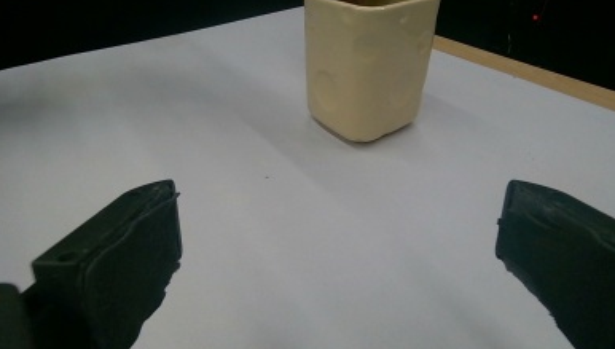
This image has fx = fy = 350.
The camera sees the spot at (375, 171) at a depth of 0.26 m.
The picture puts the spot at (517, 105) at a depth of 0.33 m.
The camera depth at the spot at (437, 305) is 0.18 m.
